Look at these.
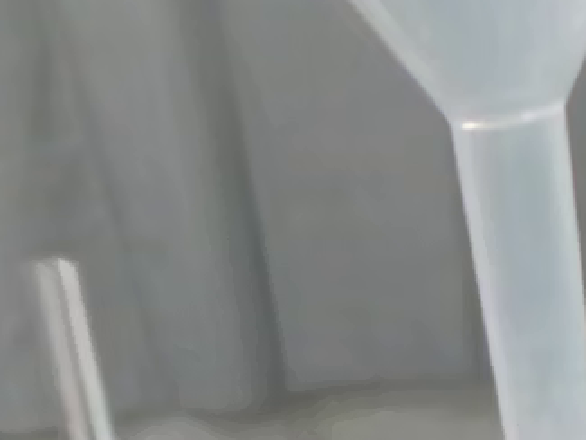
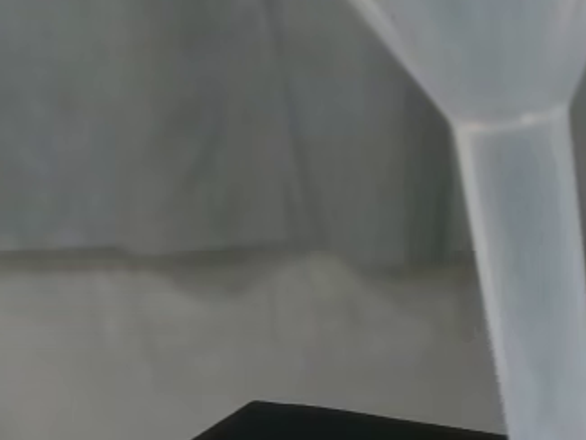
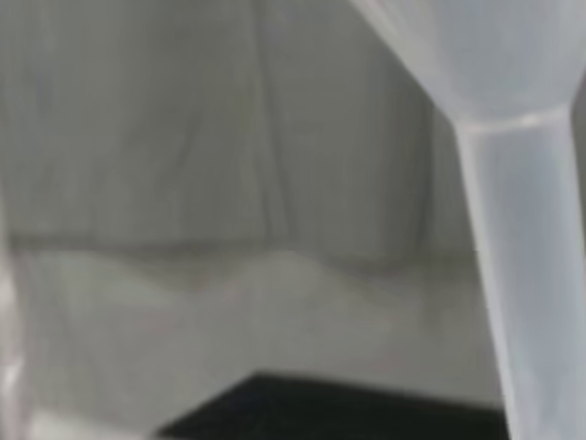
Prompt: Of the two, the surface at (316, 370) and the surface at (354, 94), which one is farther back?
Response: Looks like the surface at (316, 370).

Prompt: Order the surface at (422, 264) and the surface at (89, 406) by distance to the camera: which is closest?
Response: The surface at (422, 264), I think.

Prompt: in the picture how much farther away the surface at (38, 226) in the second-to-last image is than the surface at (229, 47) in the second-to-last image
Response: Something like 0.8 ft.

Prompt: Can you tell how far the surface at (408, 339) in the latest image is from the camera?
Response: That's 4.2 ft.

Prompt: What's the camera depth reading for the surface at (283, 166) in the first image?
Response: 4.3 ft or so.

